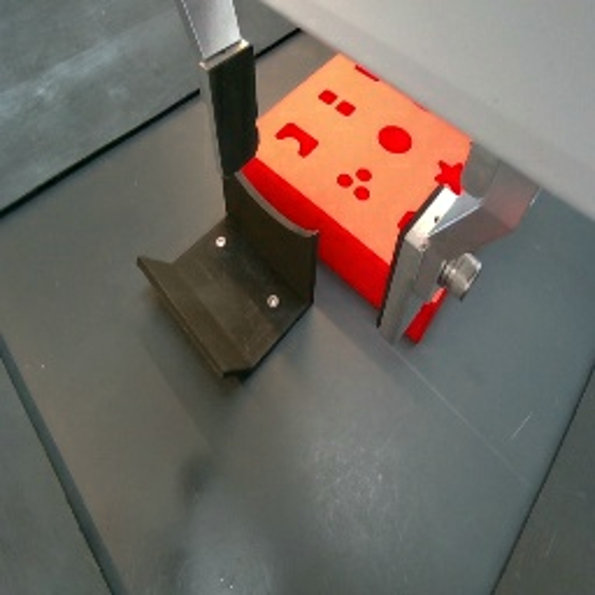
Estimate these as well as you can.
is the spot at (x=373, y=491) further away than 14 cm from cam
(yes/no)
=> Yes
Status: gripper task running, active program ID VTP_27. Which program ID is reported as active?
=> The active program ID is VTP_27.
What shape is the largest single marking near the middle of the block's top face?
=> Round, like a circle
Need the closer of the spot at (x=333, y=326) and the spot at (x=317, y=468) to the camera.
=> The spot at (x=317, y=468)
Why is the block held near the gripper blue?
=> The block is not blue; it is red-orange.
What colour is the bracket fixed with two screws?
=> Black
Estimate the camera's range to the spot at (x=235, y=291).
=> 33.9 cm
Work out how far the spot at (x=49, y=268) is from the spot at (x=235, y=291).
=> 18.9 cm
